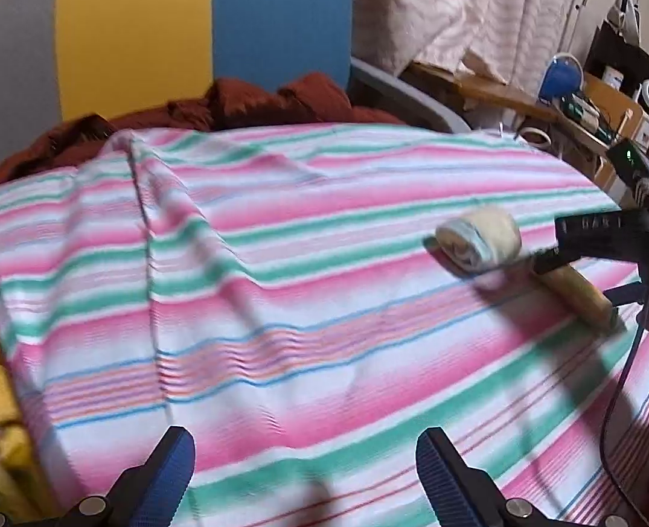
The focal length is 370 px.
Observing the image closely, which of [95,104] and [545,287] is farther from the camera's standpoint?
[95,104]

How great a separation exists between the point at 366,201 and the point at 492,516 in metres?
0.306

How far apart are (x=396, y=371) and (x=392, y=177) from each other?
0.244 meters

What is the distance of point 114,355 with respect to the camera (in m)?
0.183

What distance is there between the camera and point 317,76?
0.511 meters

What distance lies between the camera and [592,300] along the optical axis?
27.5 centimetres

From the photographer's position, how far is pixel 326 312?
236 millimetres

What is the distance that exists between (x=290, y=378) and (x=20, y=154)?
0.666 m

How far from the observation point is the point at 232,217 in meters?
0.293

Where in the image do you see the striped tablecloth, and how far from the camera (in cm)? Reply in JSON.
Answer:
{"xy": [288, 295], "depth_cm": 24.0}

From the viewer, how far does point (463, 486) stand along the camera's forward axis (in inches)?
2.98

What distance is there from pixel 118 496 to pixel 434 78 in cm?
108.2

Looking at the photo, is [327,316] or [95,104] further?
[95,104]

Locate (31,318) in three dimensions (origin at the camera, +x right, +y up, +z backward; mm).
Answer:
(-204, -28, -198)

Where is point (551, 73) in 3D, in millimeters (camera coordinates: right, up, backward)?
(1121, 1002, -1429)

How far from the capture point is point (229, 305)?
0.219 m

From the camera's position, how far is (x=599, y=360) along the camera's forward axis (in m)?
0.241

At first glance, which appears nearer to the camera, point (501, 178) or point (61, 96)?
point (501, 178)
